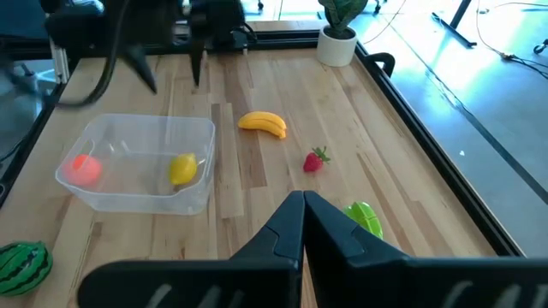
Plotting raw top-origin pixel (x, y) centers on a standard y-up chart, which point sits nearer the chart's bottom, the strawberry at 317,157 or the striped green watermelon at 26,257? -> the strawberry
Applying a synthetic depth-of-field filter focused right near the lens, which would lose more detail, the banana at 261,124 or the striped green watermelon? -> the banana
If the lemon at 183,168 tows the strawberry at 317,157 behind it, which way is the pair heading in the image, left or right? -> left
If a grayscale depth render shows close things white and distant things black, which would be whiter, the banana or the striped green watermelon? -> the striped green watermelon
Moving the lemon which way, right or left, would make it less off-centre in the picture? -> right
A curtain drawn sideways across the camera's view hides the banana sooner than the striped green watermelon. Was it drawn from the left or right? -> right
